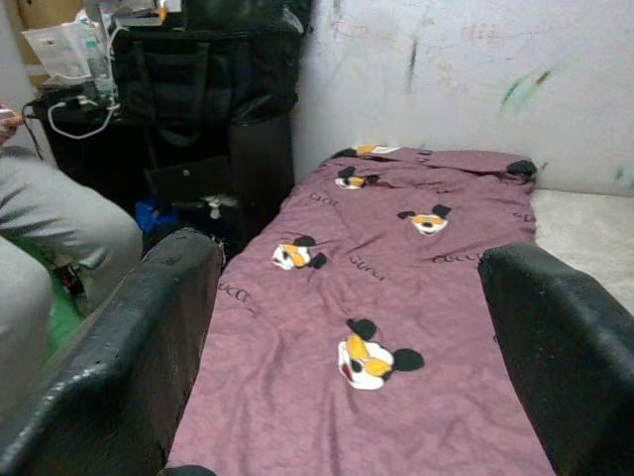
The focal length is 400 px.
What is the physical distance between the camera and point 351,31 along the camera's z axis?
1.178 meters

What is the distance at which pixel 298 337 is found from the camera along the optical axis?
655 millimetres

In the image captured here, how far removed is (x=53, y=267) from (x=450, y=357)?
86.6 centimetres

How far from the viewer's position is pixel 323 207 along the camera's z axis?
3.433ft

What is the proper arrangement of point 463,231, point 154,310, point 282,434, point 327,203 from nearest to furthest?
1. point 154,310
2. point 282,434
3. point 463,231
4. point 327,203

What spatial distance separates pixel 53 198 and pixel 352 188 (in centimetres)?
70.8

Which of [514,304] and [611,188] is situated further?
[611,188]

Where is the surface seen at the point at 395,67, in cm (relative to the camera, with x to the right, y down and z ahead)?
(23.3, -48.6, 118.1)

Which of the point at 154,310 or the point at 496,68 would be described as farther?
the point at 496,68

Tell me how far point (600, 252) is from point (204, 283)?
3.299 ft

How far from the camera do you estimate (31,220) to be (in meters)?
0.835

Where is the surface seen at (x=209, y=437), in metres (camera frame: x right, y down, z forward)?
(-0.134, 0.255, 0.511)

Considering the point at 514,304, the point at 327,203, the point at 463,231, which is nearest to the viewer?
the point at 514,304

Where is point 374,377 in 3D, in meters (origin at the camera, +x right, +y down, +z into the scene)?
(0.084, 0.203, 0.578)

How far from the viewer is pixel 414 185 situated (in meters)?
1.113

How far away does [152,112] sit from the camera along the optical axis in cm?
107.1

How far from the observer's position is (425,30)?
3.654ft

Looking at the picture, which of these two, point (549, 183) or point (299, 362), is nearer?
point (299, 362)

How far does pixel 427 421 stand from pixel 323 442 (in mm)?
133

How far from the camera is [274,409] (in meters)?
0.540

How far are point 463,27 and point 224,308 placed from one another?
3.120 feet

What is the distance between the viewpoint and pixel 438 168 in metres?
1.160

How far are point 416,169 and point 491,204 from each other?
0.818ft
